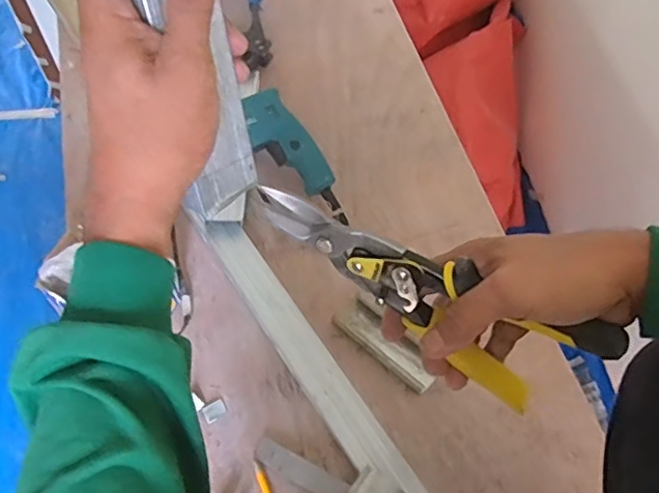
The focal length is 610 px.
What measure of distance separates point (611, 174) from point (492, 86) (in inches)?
15.72

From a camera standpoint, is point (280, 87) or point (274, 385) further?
point (280, 87)

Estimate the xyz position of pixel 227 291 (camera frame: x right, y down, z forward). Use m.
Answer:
(-0.138, 0.061, 0.817)

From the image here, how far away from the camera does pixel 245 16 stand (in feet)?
3.493

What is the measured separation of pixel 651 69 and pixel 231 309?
0.870m

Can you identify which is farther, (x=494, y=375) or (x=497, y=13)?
(x=497, y=13)

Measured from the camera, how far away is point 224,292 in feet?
2.674

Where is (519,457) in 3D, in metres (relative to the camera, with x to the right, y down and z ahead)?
(0.223, 0.247, 0.709)

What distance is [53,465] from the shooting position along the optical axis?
0.266 metres

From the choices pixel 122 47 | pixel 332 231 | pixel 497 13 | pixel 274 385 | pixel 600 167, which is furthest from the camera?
pixel 497 13

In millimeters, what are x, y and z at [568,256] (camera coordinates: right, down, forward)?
(135, 6, 341)

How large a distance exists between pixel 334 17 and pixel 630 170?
0.664m

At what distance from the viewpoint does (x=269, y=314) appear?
759 mm

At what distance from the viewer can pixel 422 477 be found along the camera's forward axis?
0.682 m

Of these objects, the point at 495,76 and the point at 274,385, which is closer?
the point at 274,385

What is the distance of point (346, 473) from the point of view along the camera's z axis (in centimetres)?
69.7

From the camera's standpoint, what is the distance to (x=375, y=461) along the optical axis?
0.688 metres

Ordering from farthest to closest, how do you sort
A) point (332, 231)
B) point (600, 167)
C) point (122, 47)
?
point (600, 167) → point (332, 231) → point (122, 47)

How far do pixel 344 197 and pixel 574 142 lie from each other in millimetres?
742

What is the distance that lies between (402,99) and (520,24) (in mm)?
689

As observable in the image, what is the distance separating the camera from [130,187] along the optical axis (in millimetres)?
305

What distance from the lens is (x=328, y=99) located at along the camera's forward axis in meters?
0.989

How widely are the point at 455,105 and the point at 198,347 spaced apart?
3.337 ft
